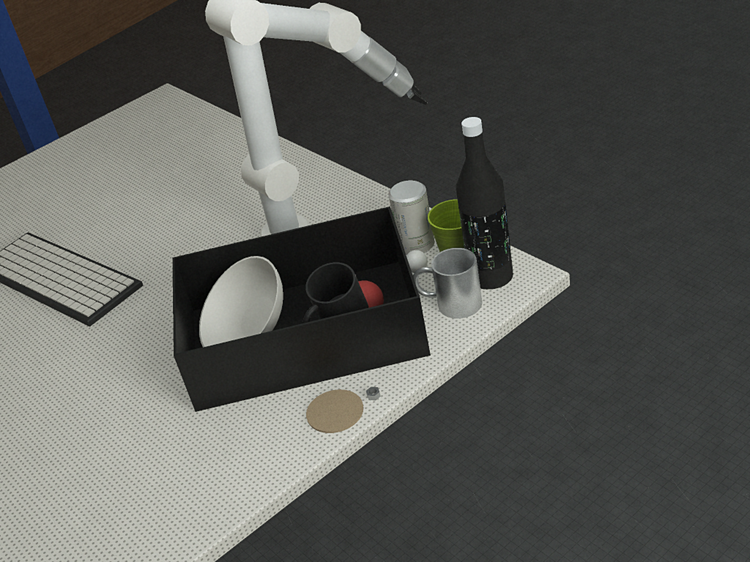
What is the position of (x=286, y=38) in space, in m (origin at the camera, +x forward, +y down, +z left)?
(1.775, -0.415, 0.151)

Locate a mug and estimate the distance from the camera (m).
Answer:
(454, 288), 1.658 m

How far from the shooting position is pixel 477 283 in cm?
168.0

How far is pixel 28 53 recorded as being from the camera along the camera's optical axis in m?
4.66

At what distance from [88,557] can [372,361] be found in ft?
1.66

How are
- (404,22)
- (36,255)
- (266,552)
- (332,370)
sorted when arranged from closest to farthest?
(332,370)
(36,255)
(266,552)
(404,22)

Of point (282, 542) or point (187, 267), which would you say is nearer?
point (187, 267)

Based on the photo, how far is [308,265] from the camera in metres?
1.81

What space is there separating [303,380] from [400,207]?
1.184ft

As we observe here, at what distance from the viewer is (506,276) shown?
173.6 centimetres

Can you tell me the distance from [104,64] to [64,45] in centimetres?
23.5

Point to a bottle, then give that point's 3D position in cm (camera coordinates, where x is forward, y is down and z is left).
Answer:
[483, 211], at (164.3, -11.1, -17.2)

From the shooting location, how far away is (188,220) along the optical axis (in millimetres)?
2069

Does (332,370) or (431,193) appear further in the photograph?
(431,193)

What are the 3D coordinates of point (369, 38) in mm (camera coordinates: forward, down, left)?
(1905, -446, 10)

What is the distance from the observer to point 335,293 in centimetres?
168.9

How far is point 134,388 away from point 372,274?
1.474 ft

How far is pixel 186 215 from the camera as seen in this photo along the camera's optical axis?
6.843 feet

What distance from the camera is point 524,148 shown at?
356.9 centimetres
